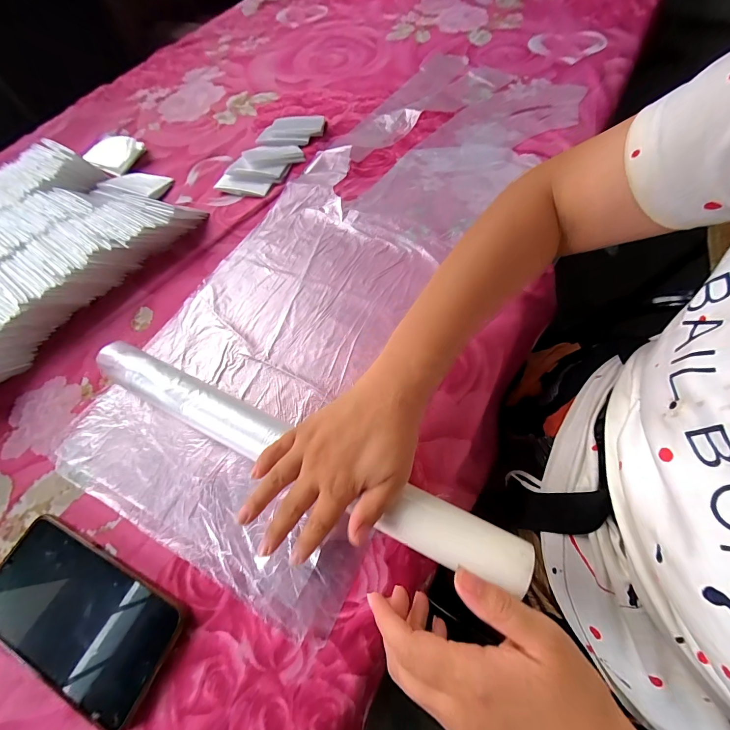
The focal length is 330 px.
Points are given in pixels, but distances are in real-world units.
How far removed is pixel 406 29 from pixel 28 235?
79.7cm

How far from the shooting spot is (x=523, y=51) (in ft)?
1.970

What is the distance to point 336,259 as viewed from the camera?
1.317 ft

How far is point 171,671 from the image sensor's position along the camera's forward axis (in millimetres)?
229

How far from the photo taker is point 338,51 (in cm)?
66.3

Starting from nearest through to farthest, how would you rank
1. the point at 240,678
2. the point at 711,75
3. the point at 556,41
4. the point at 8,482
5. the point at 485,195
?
the point at 711,75
the point at 240,678
the point at 8,482
the point at 485,195
the point at 556,41

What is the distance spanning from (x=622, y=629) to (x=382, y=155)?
1.921 feet

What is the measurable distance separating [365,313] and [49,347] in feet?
1.179

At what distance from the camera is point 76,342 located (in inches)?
14.68

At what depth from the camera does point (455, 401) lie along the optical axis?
12.09 inches

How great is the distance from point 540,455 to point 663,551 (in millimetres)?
133

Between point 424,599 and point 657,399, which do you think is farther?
point 424,599

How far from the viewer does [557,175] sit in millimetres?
254

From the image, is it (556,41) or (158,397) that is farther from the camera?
(556,41)

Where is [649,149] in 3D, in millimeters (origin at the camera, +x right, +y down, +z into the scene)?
(172, -130, 199)

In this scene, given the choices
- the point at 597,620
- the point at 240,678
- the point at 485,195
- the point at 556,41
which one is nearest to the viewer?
the point at 240,678

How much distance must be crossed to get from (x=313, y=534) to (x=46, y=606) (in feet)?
0.677

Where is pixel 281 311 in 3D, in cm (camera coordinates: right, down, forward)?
(-9.4, -6.1, 37.1)

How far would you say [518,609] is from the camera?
0.174 m

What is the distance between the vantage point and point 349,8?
74.9 cm

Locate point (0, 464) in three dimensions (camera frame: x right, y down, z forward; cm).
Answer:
(-34.4, 9.4, 31.0)

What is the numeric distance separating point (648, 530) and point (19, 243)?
64.4cm

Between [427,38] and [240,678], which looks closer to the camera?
[240,678]
